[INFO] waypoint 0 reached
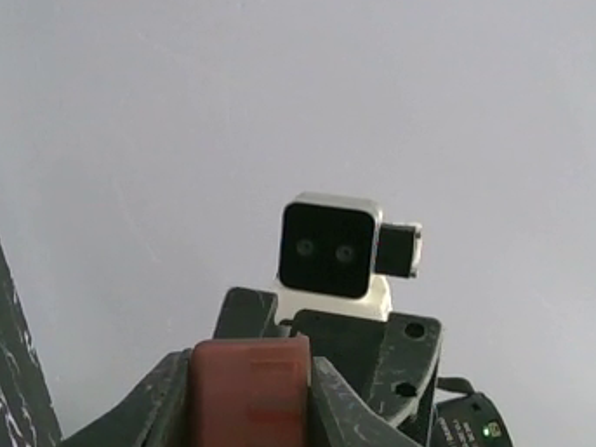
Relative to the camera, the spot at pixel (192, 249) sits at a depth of 796 millimeters.
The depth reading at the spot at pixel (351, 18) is 816 millimeters.
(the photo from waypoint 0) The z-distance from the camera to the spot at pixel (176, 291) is 793 millimeters.
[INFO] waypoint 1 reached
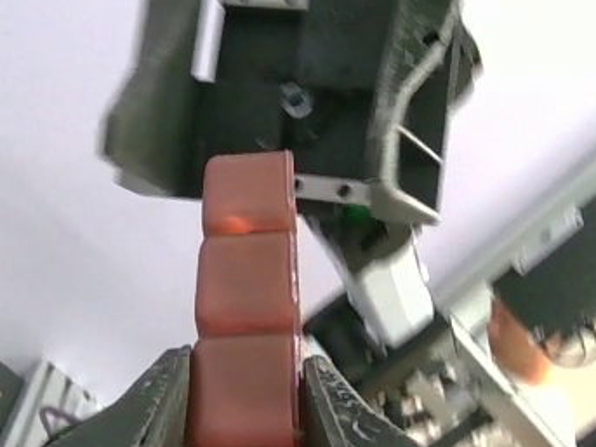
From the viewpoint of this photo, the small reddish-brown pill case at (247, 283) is 147 millimeters away.
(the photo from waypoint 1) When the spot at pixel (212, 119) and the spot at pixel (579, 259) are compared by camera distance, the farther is the spot at pixel (579, 259).
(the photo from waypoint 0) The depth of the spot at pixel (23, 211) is 781 millimeters.
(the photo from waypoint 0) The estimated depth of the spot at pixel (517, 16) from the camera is 824 millimeters.
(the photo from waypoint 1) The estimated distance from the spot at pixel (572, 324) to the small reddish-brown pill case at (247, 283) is 998 millimeters.
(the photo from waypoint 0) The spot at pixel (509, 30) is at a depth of 823 millimeters.
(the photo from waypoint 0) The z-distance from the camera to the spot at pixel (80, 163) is 790 millimeters.
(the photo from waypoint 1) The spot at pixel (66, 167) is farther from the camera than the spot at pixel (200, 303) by 610 millimeters.
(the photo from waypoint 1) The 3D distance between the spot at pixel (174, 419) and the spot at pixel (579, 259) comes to 1029 millimeters.
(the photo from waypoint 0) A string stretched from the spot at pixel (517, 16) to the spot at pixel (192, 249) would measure 466 millimeters.
